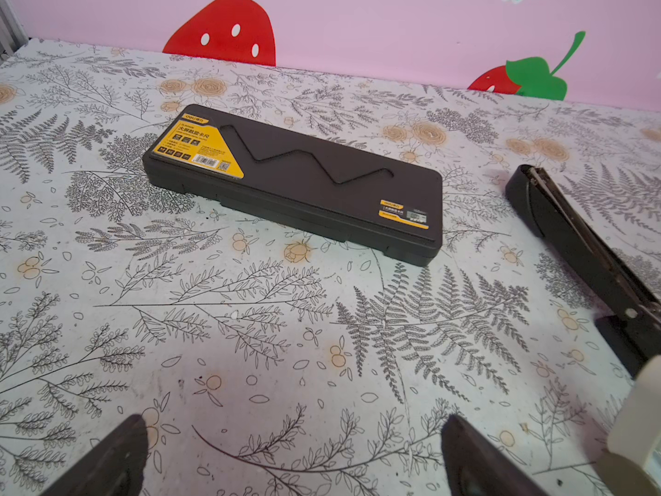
What's the remaining forward stroke to the yellow label?
A) 8.4 in B) 4.7 in
A
Please give the horizontal and the vertical move that line up the jaws with the yellow label.
A) right: 3.1 in, up: 1.7 in B) left: 3.1 in, up: 1.7 in C) right: 3.1 in, down: 1.7 in D) left: 3.1 in, down: 1.7 in
B
At what distance from the camera does the long black stapler appear?
A) 9.8 in B) 6.5 in
A
How far does the long black stapler sit to either side of the jaws?
A) right: 9.0 in B) left: 9.0 in
A
